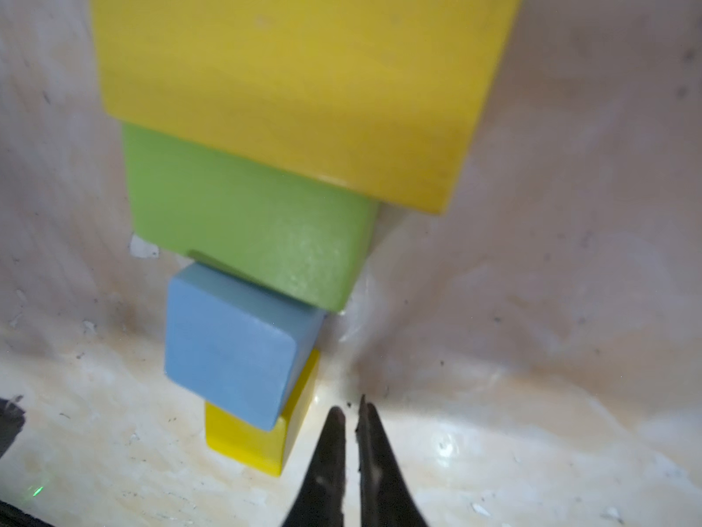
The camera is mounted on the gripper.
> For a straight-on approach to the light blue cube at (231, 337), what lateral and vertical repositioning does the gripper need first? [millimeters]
Left: 26 millimetres; up: 45 millimetres
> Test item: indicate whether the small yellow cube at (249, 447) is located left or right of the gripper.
Left
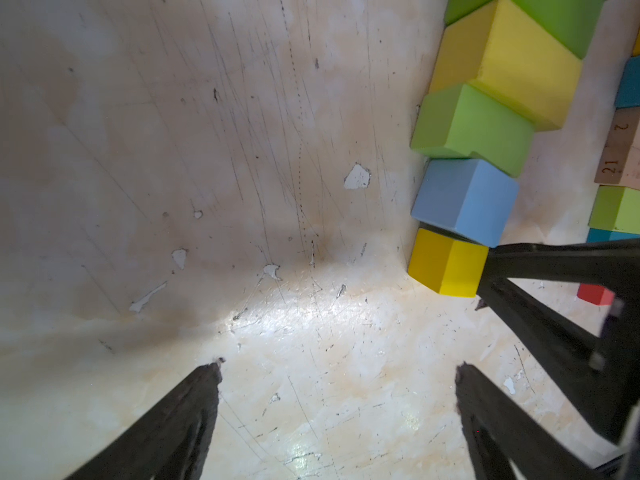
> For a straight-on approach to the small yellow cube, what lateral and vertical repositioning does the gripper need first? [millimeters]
Right: 54 millimetres; up: 18 millimetres
